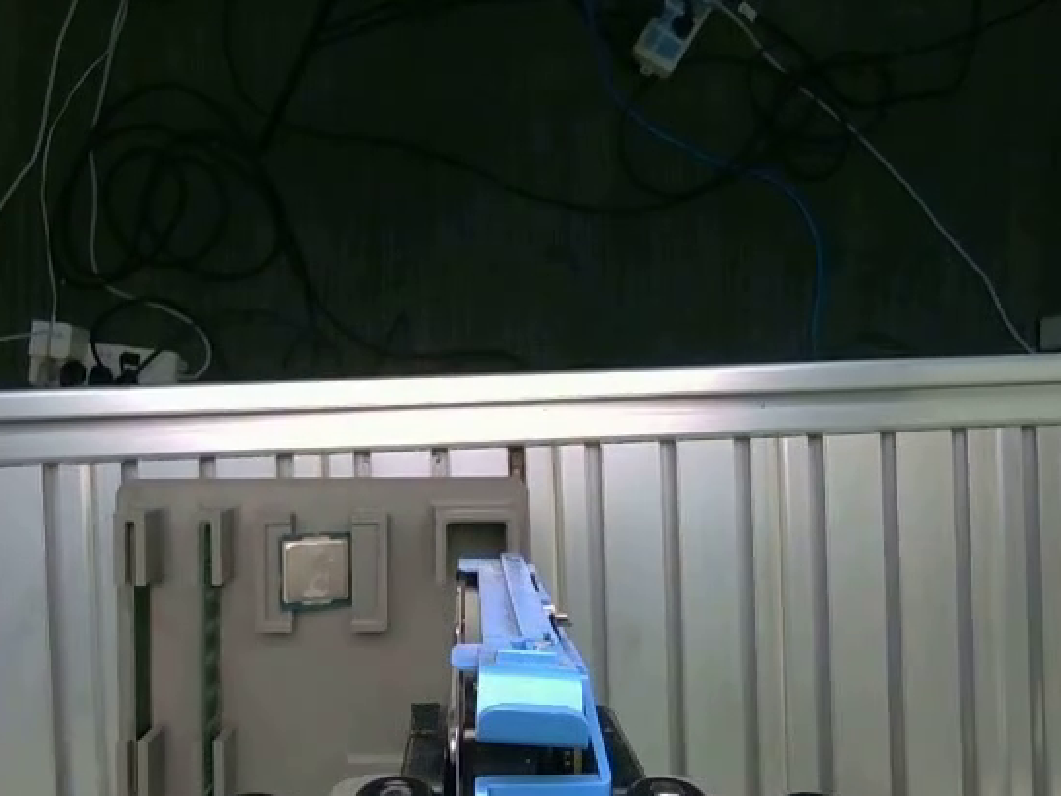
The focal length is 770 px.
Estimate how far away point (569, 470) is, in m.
0.404
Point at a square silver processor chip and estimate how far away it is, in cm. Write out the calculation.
Pixel: (314, 559)
Edge pixels: (316, 536), (316, 606)
Span in the image = 606 - 536 = 70 px
Actual span ≈ 3.5 cm
Distance = focal length × actual span / span in the image = 770 × 3.5 / 70 = 38.5 cm
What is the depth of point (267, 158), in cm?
123.1
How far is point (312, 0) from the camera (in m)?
1.227
